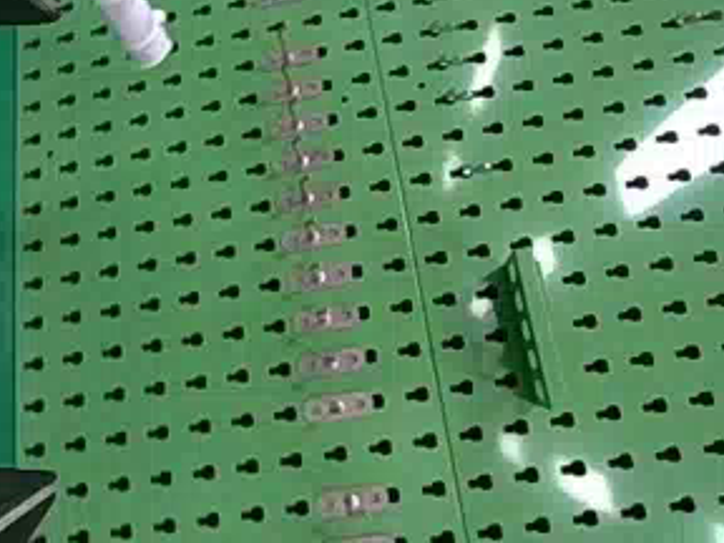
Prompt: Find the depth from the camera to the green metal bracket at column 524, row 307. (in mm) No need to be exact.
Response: 557

